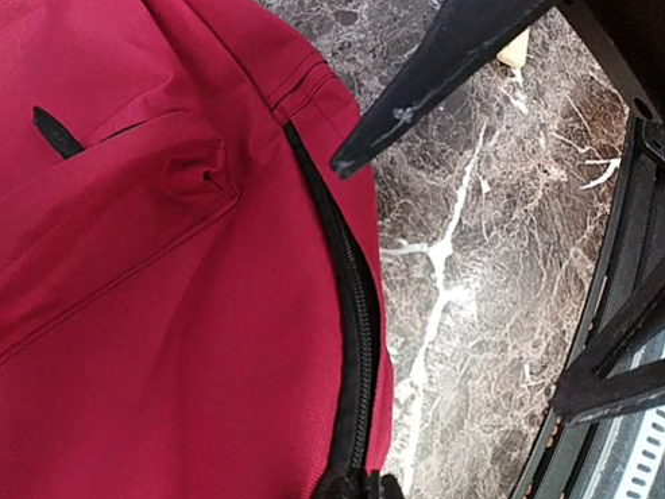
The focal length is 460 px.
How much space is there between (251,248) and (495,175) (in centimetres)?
18.1

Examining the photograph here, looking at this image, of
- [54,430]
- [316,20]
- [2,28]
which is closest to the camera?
[54,430]

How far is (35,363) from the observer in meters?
0.192

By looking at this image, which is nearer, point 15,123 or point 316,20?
point 15,123

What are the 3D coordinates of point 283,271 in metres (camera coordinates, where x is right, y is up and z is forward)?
(-0.018, -0.008, 0.175)

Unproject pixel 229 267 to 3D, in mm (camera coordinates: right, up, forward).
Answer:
(-45, -8, 198)

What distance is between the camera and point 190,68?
229 mm

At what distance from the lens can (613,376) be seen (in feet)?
0.363

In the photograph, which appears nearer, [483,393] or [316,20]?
[483,393]

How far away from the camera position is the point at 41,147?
0.204 m

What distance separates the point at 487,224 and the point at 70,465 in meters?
0.275

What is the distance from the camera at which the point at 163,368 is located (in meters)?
0.200

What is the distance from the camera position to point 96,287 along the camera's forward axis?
20.3cm

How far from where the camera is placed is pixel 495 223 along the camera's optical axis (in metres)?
0.285

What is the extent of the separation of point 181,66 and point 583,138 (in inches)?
11.37

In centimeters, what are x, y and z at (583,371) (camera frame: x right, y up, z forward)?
(7.5, -3.7, 12.2)

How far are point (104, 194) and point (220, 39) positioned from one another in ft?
0.343

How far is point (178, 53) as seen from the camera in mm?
230

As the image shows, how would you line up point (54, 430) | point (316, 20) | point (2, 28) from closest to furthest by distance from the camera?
point (54, 430) → point (2, 28) → point (316, 20)

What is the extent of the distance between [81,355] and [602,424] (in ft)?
1.063

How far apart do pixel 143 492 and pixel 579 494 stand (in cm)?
27.1

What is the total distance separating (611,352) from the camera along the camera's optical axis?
0.392 feet
